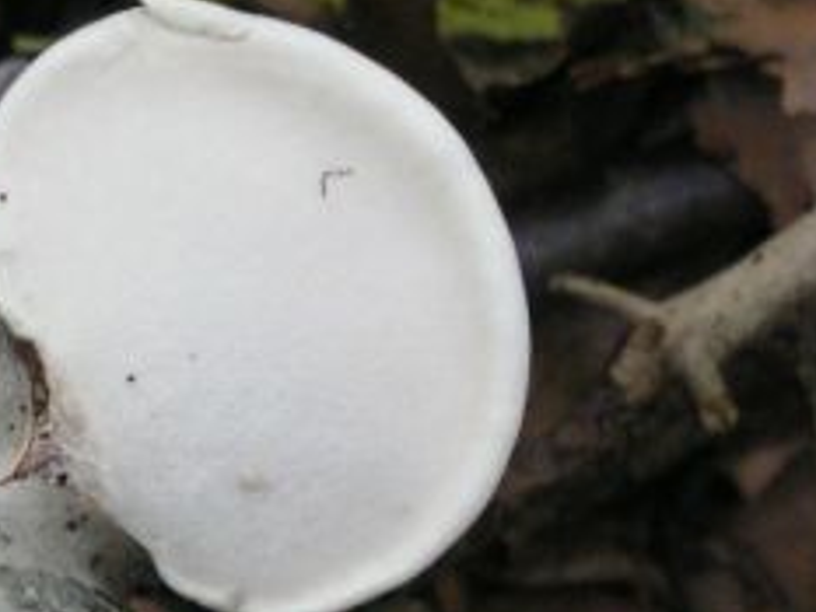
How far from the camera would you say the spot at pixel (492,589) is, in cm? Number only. 47.8
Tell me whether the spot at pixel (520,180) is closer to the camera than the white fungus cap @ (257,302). No
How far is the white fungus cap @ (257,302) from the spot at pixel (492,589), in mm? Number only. 144
